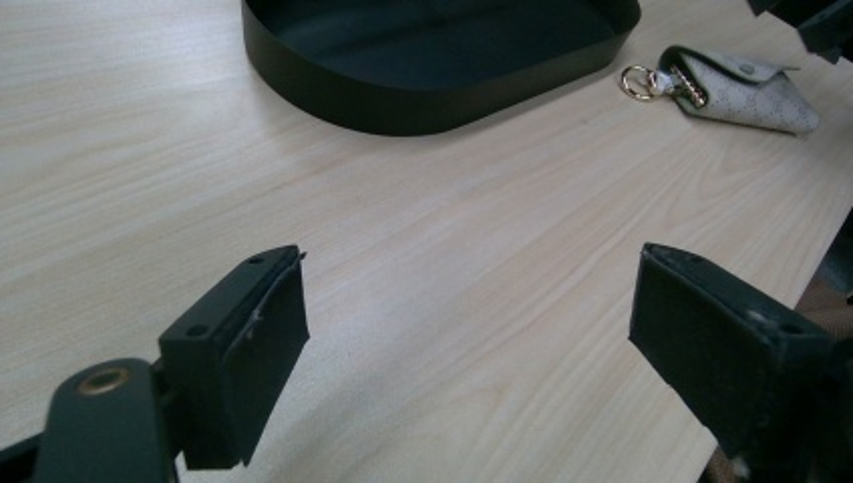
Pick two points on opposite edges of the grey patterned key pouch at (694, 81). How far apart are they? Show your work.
Actual span ≈ 13.6 cm
Edge pixels: (627, 69), (807, 103)
Apparent span = √((807 - 627)² + (103 - 69)²) = 183 px
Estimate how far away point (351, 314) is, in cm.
16.4
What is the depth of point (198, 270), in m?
0.160
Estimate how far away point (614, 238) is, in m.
0.220
